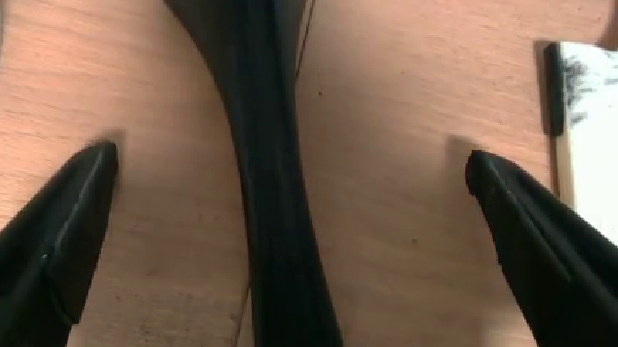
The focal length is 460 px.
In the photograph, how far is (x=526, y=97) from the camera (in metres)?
0.156

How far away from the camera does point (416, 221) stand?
0.143m

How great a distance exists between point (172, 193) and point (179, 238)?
0.013 metres

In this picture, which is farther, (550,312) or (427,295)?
(427,295)

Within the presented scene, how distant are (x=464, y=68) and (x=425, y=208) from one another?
0.048 m

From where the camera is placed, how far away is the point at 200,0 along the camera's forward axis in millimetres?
132

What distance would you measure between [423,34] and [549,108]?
46mm

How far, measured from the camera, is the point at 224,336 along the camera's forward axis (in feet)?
0.420

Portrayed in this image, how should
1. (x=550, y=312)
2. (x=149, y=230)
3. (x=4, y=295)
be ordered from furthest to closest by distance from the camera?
1. (x=149, y=230)
2. (x=550, y=312)
3. (x=4, y=295)

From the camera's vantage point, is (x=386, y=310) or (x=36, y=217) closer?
(x=36, y=217)

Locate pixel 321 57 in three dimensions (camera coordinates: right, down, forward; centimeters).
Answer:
(0.3, -3.7, 14.7)

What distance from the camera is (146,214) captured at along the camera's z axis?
0.426 ft

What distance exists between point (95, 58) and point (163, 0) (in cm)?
2.8

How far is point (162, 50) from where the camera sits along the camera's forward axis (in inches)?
5.44

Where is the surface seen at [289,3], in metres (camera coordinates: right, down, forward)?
(-0.006, -0.050, 0.136)

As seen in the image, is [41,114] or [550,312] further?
[41,114]

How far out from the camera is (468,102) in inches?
6.00

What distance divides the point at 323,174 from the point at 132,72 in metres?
0.066

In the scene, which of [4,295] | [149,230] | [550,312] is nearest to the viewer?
[4,295]

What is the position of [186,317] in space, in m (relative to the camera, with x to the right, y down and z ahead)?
(-0.035, 0.041, 0.127)

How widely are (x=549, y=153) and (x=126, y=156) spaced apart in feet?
0.425

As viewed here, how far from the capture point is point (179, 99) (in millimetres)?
137

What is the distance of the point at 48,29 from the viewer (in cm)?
13.4
